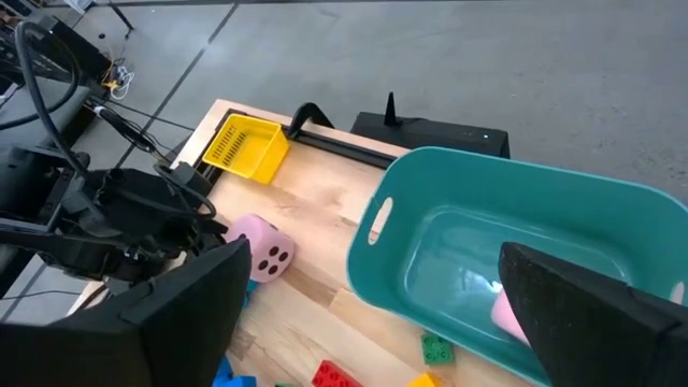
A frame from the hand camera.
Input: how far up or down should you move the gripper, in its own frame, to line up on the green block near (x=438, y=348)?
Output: Shift 25.0 cm down.
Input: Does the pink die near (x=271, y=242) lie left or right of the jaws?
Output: Left, judging by the image.
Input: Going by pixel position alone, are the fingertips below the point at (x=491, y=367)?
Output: No.
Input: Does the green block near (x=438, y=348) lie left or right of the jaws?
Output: Right, judging by the image.
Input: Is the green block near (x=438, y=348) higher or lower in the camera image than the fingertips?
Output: The green block near (x=438, y=348) is lower in the camera image.
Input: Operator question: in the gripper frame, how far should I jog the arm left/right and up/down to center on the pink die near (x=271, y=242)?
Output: Move the gripper 11.7 cm left and 18.8 cm down.
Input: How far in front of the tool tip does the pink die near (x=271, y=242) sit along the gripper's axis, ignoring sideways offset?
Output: 35.6 cm forward.
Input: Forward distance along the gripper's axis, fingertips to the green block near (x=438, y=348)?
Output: 21.6 cm more.
